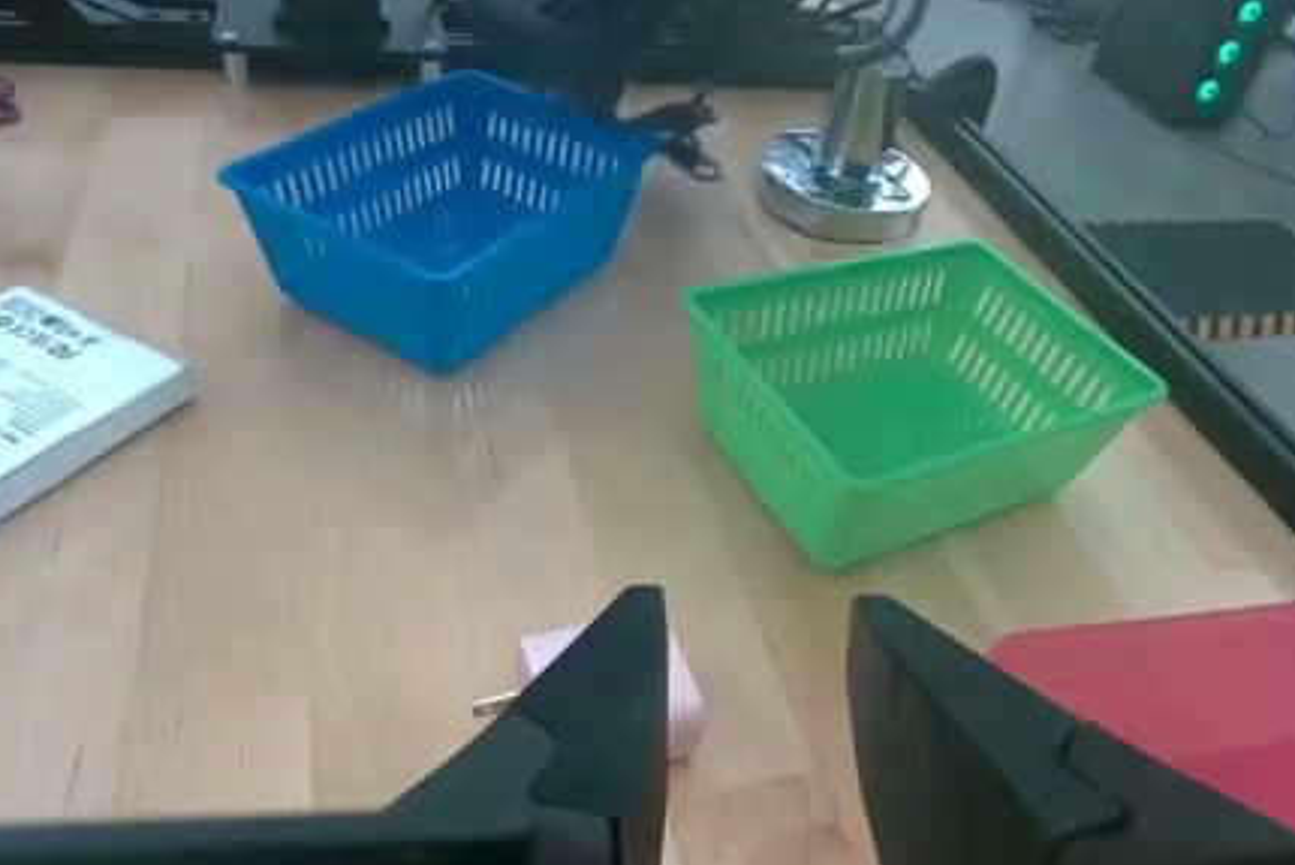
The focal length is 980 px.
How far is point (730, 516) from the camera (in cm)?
35.9
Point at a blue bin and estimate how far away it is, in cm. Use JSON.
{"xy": [444, 191], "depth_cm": 47.9}
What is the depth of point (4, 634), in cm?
27.9
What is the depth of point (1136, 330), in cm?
48.0
